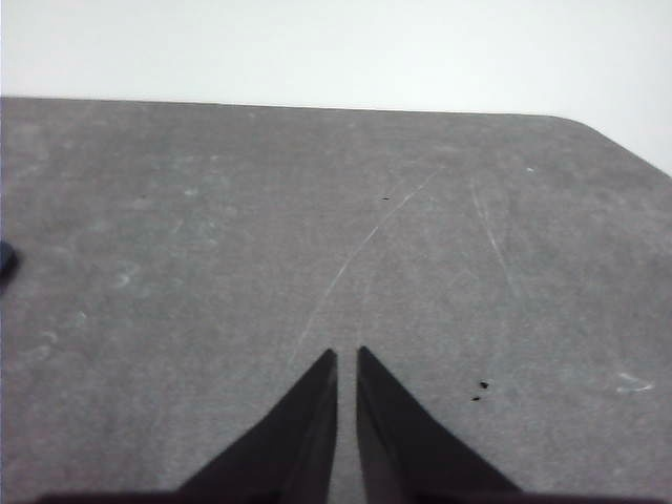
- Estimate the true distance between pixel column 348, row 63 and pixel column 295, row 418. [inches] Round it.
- About 25 inches.
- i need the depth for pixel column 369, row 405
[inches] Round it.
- About 4 inches.
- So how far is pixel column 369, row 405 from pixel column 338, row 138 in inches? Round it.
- About 21 inches.
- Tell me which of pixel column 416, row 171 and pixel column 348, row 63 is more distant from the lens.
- Pixel column 348, row 63.
